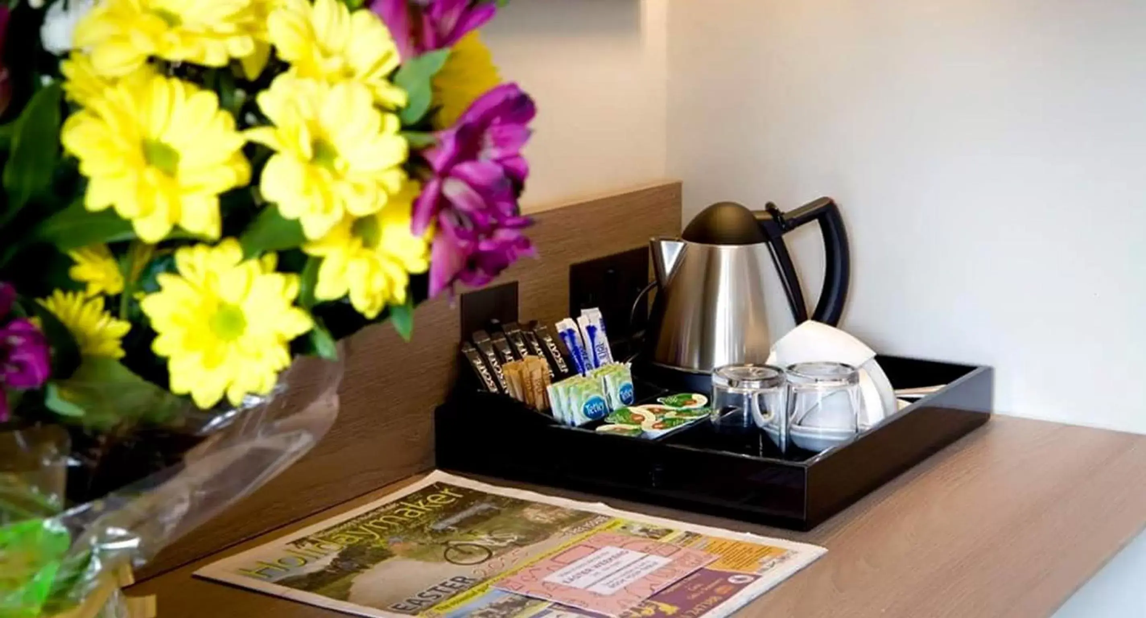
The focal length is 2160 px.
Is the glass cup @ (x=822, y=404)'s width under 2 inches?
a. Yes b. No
b
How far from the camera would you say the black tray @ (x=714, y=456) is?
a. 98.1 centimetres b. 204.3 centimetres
b
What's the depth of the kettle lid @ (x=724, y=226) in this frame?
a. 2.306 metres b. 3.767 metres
a
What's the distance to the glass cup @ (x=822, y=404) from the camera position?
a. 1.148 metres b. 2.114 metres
b
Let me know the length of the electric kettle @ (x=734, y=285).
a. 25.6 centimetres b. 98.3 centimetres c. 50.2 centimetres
a
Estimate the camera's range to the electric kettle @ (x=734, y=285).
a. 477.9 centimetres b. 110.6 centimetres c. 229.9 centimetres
c
